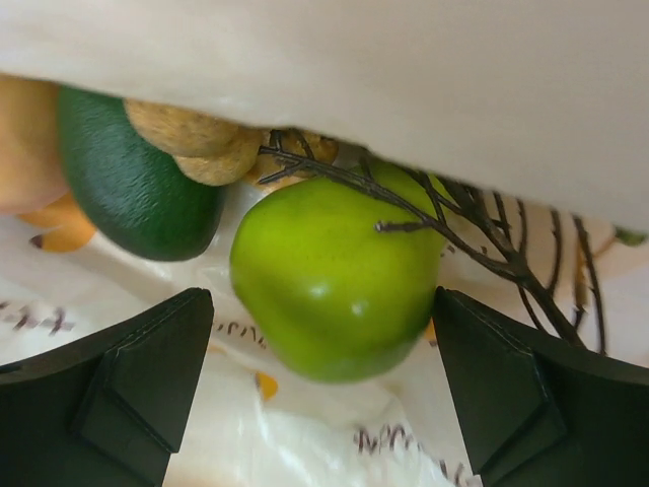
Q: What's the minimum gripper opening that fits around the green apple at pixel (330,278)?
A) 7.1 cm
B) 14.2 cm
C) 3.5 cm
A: A)
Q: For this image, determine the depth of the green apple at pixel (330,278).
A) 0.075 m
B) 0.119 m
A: B)
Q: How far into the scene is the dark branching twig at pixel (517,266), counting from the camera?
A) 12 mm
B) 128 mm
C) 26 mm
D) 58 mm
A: B)
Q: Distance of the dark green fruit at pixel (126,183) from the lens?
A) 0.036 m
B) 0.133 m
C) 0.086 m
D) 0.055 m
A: B)
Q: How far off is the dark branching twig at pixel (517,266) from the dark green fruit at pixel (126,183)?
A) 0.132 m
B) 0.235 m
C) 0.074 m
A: A)
